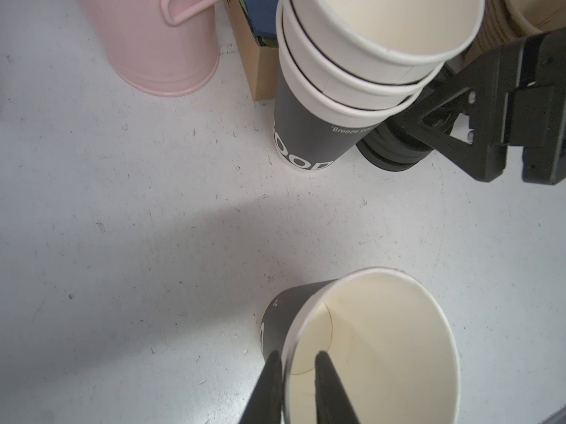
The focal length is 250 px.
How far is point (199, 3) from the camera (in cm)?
15.5
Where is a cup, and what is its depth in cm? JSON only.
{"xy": [437, 16], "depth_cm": 11.2}
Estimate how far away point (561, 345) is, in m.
0.272
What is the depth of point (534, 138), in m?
0.131
